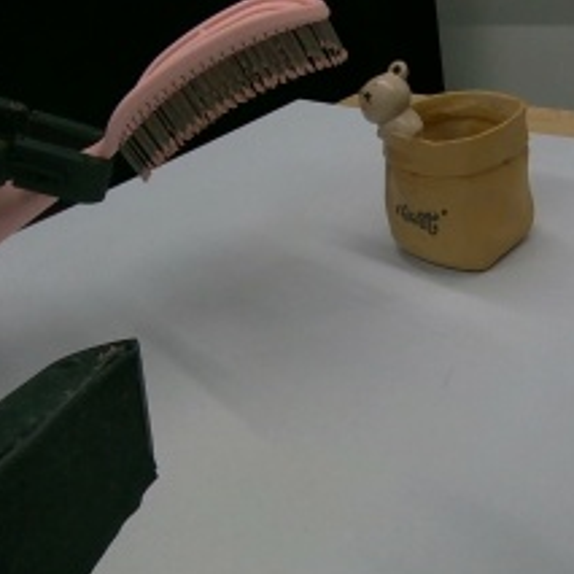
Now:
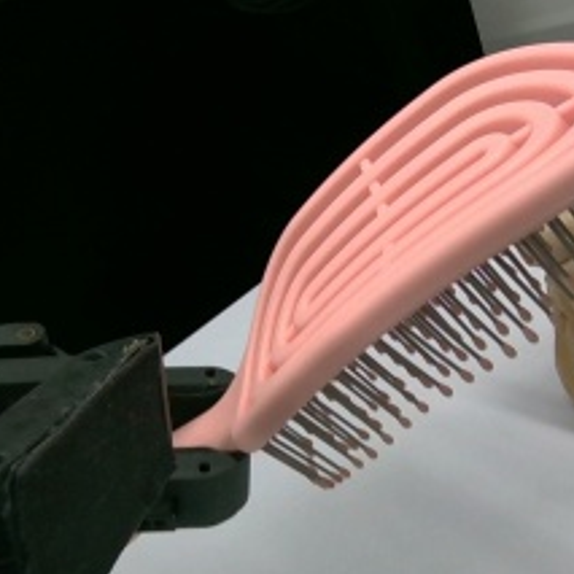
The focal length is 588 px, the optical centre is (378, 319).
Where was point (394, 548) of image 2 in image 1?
[240, 328]
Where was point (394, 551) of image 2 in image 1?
[239, 329]
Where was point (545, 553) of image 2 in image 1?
[345, 330]
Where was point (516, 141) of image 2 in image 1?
out of view
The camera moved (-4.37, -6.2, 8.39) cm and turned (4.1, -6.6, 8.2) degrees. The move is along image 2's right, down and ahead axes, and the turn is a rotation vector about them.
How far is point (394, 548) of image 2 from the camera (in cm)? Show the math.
In image 1: (240, 328)
Lens distortion: small
With the camera's turn undone = (240, 328) rotated by (-4.1, 6.6, -8.2) degrees = (315, 384)
Shift in y = 384 - 548 = -164 px
Pixels from centre = 384 - 319 = 65 px
Depth = (focal length * move down - pixels from centre * move ahead) / shift = (588 * (-6.2) - 65 * 8.39) / (-164) = (-3645.6 - 545.35) / (-164) = -4190.95 / (-164) = 25.6 cm
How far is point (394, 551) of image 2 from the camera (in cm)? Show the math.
In image 1: (239, 329)
Lens distortion: small
With the camera's turn undone = (239, 329) rotated by (-4.1, 6.6, -8.2) degrees = (314, 385)
Shift in y = 385 - 551 = -166 px
Pixels from centre = 385 - 319 = 66 px
Depth = (focal length * move down - pixels from centre * move ahead) / shift = (588 * (-6.2) - 66 * 8.39) / (-166) = (-3645.6 - 553.74) / (-166) = -4199.34 / (-166) = 25.3 cm
